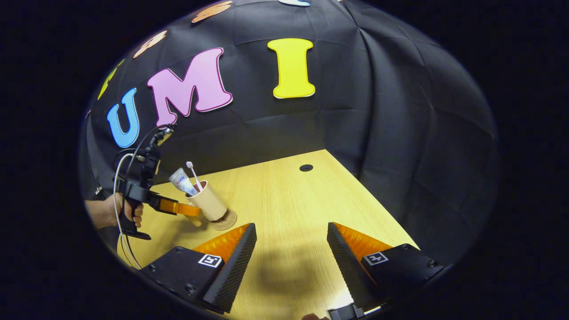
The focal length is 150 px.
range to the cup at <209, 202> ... 12 inches
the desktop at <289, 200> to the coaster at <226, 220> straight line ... 8 inches
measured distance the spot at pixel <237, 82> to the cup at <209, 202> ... 18 inches
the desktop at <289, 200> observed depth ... 15 inches
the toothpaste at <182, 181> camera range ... 10 inches
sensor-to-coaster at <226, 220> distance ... 14 inches
